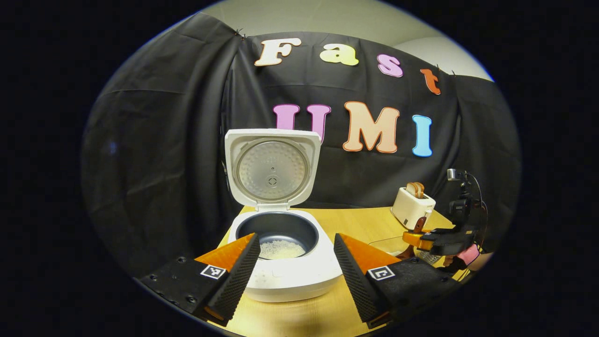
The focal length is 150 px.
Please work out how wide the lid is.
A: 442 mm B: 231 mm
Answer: B: 231 mm
